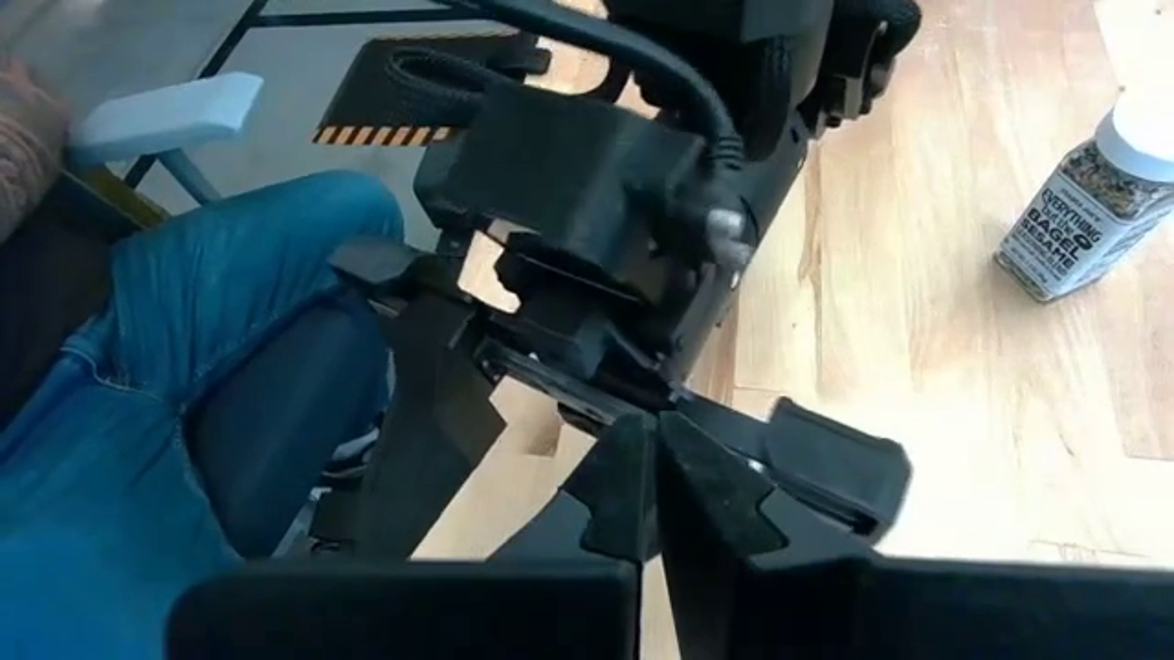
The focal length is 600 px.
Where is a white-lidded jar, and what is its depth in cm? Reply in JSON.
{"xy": [1103, 200], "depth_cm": 26.7}
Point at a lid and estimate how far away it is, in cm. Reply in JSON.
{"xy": [1134, 131], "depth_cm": 24.8}
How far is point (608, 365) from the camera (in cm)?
17.0
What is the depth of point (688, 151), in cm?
13.0
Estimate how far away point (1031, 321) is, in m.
0.324
